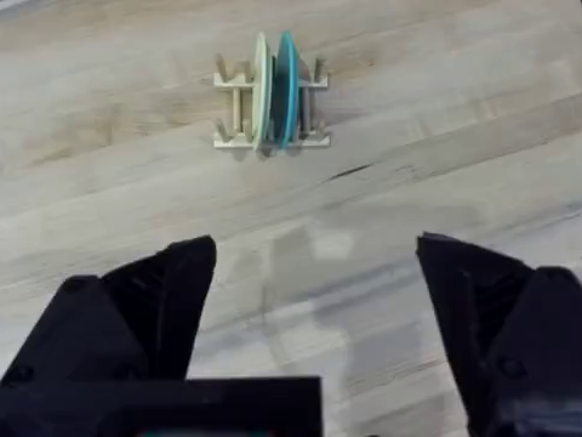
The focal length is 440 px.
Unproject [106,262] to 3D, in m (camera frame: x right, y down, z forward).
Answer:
(-0.198, 0.047, 0.487)

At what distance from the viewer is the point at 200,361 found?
18.72 inches

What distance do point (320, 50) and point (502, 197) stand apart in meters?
0.270

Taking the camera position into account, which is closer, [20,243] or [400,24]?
[20,243]

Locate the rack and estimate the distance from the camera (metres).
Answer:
(269, 108), 0.388 metres

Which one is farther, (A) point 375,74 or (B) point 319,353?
(A) point 375,74

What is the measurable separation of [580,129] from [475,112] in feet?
0.419

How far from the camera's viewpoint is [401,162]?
0.501 metres

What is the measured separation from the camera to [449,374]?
1.559 ft

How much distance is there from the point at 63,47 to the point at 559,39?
0.583 meters

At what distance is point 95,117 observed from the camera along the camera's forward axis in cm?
50.3

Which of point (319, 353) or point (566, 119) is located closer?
point (319, 353)

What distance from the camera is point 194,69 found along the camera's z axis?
1.673 ft

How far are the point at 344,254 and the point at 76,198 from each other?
298 mm

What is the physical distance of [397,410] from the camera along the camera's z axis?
18.54 inches

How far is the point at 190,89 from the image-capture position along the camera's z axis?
507 millimetres

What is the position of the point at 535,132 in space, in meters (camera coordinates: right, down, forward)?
(0.287, -0.101, 0.506)

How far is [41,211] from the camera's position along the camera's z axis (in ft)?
1.611
